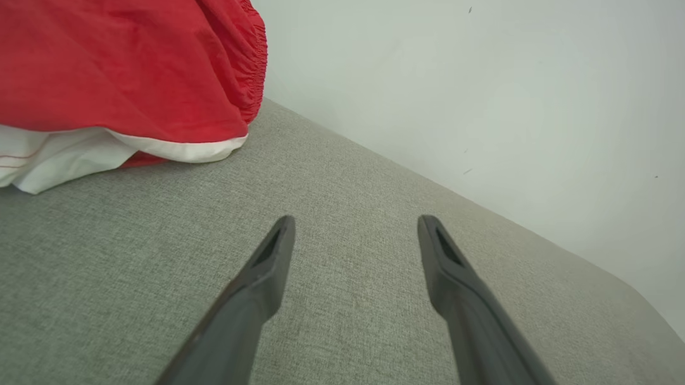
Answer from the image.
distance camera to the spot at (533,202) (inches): 25.4
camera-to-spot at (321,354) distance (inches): 6.3
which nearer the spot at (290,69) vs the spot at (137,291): spot at (137,291)
